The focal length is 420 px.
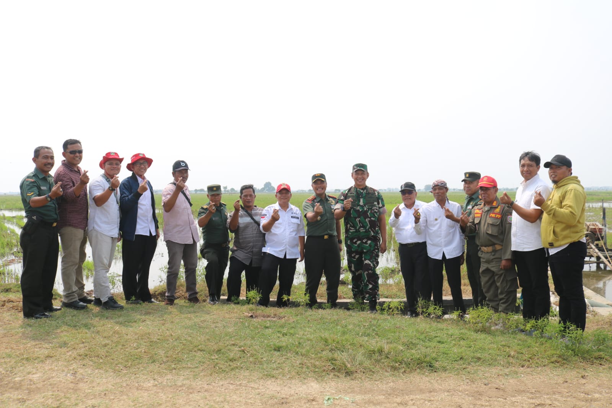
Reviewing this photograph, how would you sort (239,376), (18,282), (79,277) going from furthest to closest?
(18,282) → (79,277) → (239,376)

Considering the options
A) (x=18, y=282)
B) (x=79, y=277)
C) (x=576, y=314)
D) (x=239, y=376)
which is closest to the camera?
(x=239, y=376)

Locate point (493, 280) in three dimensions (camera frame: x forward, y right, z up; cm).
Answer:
(475, 215, -87)

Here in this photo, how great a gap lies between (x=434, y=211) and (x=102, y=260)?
160 inches

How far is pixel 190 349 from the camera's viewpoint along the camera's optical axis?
3.72 m

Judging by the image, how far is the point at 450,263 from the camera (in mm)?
5125

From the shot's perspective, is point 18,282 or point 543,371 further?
point 18,282

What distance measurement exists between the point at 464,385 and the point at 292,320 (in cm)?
192

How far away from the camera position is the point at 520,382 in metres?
3.23

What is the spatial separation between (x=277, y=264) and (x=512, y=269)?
2.80 meters

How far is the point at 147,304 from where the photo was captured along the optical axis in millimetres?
5219

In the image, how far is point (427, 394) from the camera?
304cm

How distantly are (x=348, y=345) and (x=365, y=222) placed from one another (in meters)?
1.96

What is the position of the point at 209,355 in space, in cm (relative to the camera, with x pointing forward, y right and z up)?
(362, -84, -132)

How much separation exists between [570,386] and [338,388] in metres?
1.76

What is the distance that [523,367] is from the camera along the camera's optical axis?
3.50 metres

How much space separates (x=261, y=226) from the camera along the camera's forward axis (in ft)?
18.2

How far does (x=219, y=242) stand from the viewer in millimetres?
5672

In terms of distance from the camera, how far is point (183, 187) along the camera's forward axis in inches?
206

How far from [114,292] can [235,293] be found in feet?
7.66

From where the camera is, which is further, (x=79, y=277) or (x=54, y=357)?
(x=79, y=277)

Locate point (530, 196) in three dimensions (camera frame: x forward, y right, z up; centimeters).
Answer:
(429, 232, 8)

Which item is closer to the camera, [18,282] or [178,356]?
[178,356]
